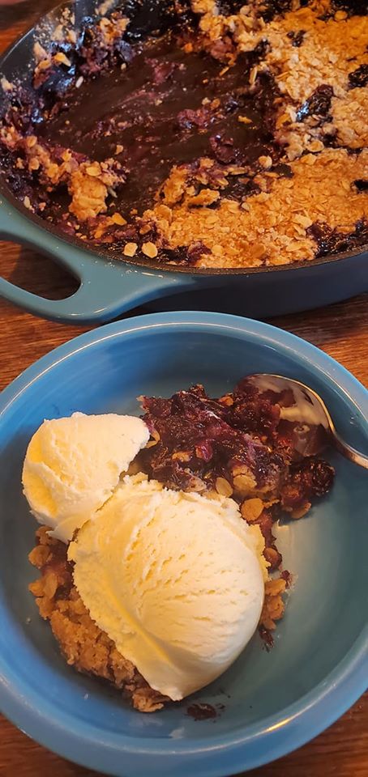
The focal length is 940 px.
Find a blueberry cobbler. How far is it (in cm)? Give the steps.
Pixel: (169, 533)
Edges: (83, 672), (256, 388)
Span in pixels = sqrt((256 - 83)^2 + (672 - 388)^2) = 333 px
Real span ≈ 11.9 cm
Depth = focal length * real span / span in pixels = 940 * 11.9 / 333 = 33.6 cm
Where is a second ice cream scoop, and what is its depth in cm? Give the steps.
Pixel: (172, 581)
Edges: (125, 477), (216, 677)
Span in pixels = sqrt((216 - 125)^2 + (677 - 477)^2) = 220 px
Real span ≈ 7.5 cm
Depth = focal length * real span / span in pixels = 940 * 7.5 / 220 = 32.0 cm
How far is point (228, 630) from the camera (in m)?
0.31
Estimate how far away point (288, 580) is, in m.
0.35
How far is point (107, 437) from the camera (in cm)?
34.4
